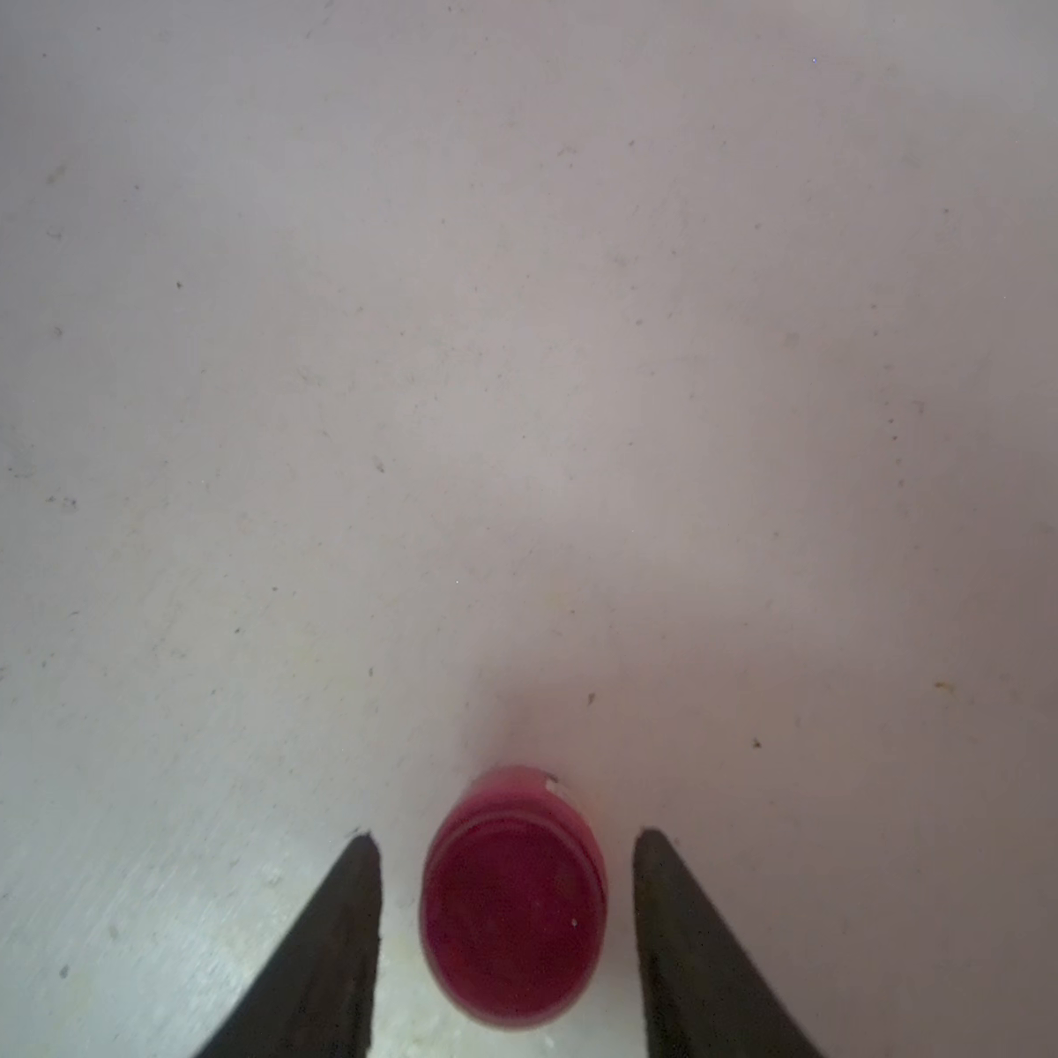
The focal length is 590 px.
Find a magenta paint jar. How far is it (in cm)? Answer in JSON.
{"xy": [513, 872], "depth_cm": 9.5}
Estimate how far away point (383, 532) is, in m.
0.141
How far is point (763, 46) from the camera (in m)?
0.164
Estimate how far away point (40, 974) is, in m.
0.127
